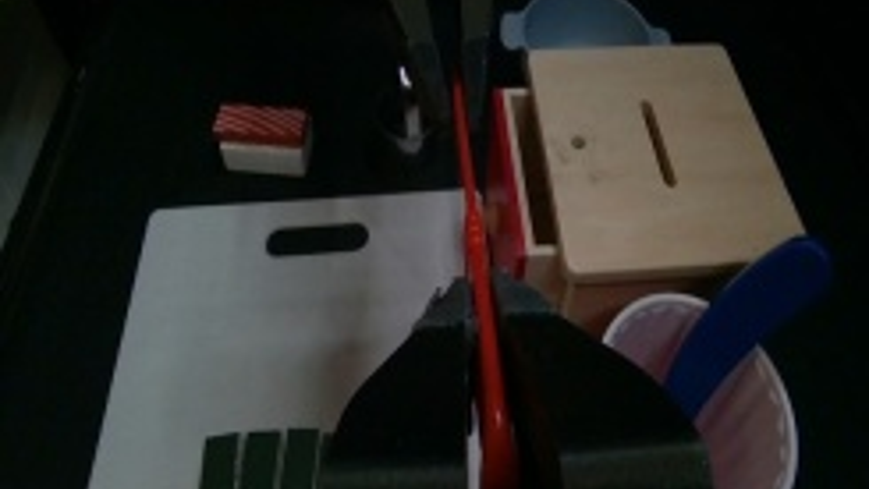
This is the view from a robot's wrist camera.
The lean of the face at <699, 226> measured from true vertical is 88°.
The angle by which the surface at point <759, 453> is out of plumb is 13°.
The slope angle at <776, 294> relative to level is 70°.
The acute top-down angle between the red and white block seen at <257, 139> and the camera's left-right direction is 3°.
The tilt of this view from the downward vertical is 37°.
